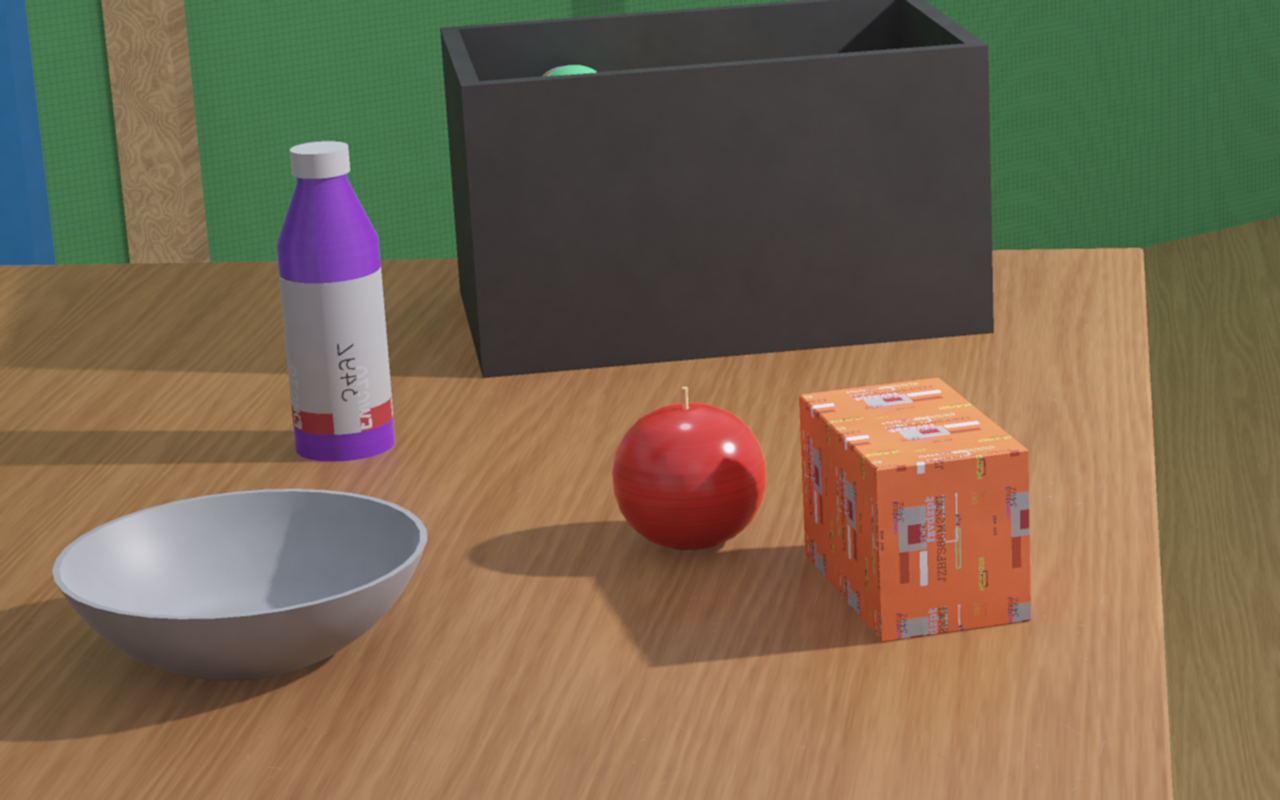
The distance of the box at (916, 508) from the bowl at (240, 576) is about 1.0 feet.
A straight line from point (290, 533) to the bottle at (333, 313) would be 0.7 feet long.
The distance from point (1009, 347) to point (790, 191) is 0.5 feet.
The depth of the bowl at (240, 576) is 4.4 feet.
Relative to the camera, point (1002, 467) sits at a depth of 4.1 feet.
